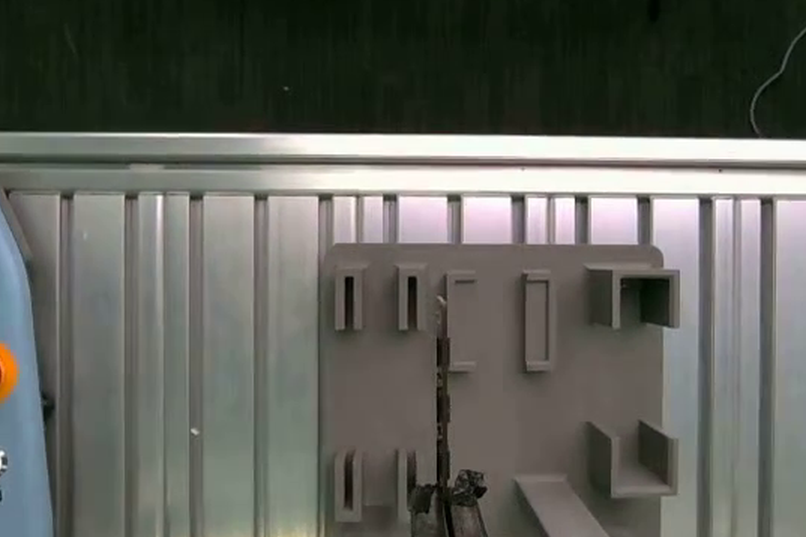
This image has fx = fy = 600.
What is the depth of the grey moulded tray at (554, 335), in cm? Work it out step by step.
Real span ~ 20.9 cm
Opposite edges: (321, 405), (661, 405)
Apparent span = 661 - 321 = 340 px
Distance from the camera = focal length * real span / apparent span = 600 * 20.9 / 340 = 36.9 cm
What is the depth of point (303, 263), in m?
0.37
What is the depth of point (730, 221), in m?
0.38
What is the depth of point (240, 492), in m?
0.36
